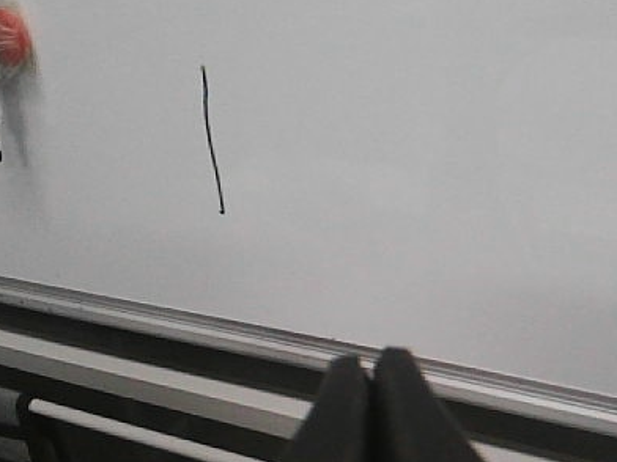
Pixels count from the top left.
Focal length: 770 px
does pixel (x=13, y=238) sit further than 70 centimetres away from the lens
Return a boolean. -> false
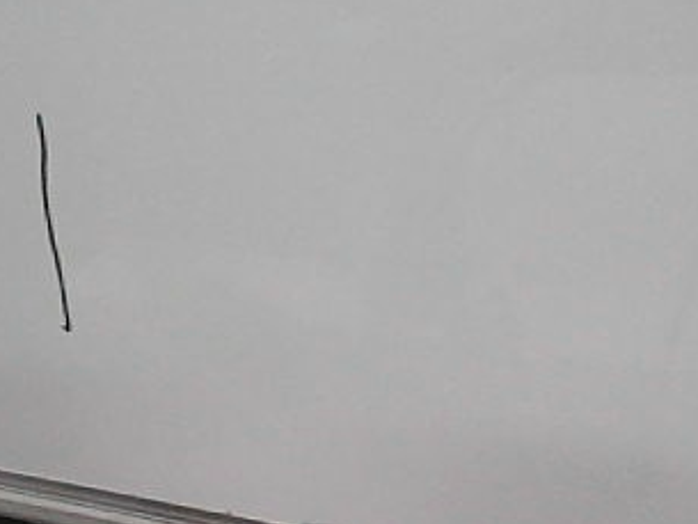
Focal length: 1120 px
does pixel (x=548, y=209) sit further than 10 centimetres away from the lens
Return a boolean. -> true
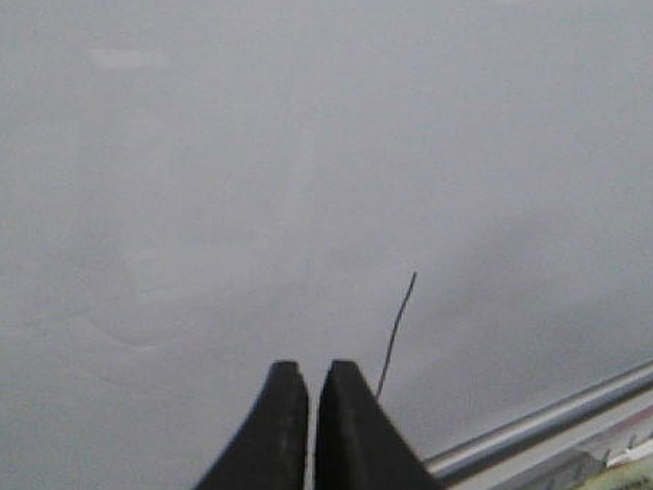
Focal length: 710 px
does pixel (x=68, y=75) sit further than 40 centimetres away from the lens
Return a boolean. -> false
